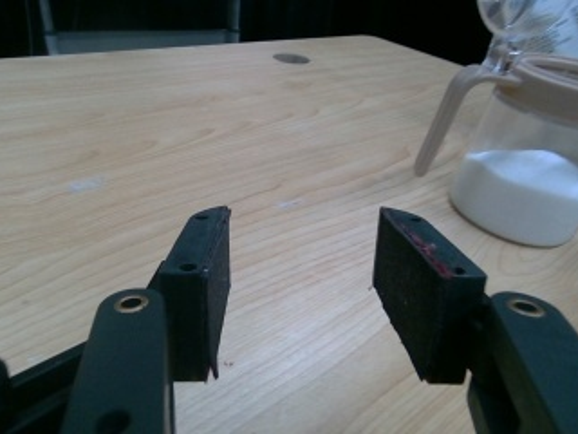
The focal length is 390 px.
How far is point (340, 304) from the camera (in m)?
0.185
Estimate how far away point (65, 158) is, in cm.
26.4
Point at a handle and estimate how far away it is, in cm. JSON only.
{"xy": [474, 75], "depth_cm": 20.9}
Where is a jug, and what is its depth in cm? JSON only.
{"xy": [559, 134], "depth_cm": 20.0}
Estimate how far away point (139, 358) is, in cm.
5.5
